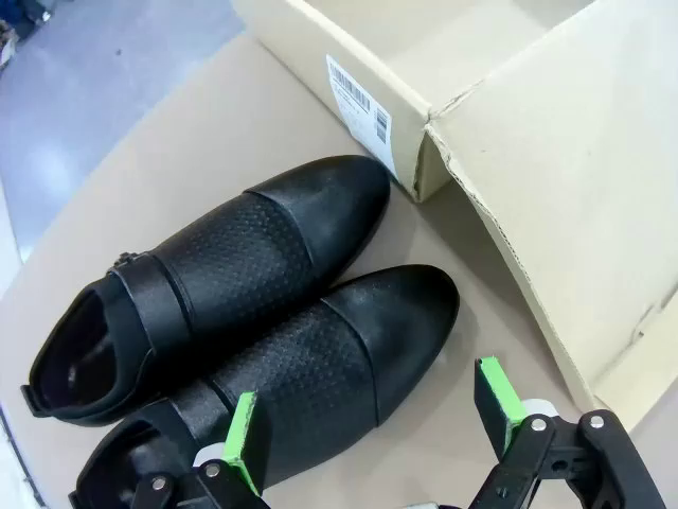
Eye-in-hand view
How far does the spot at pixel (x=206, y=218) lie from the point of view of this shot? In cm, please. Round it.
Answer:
Close to 22 centimetres.
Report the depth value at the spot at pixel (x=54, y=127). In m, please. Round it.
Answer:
The spot at pixel (x=54, y=127) sits about 1.39 metres away.
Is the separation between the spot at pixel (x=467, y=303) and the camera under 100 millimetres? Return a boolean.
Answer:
false
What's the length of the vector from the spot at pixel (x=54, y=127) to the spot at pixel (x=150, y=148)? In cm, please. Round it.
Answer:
That's roughly 179 centimetres.
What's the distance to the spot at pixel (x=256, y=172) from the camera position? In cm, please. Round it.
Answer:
Roughly 27 centimetres from the viewpoint.
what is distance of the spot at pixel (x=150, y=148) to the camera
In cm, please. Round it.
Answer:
29 centimetres, roughly.
